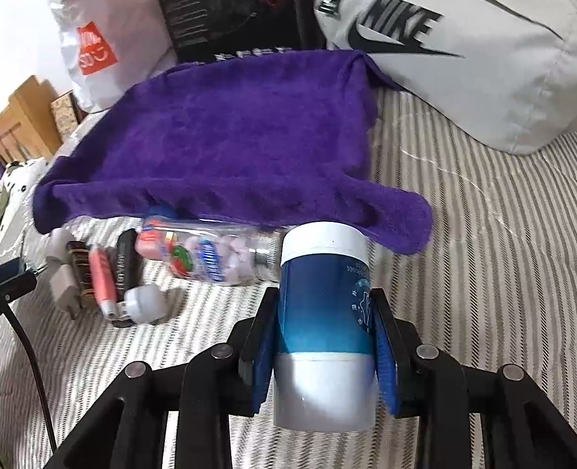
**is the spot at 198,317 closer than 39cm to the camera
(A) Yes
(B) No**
A

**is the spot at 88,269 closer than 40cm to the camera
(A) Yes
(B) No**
A

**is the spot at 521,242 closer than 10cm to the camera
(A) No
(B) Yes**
A

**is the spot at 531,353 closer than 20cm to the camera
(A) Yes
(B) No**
A

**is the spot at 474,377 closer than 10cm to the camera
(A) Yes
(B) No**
A

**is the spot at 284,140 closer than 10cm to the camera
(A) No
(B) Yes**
A

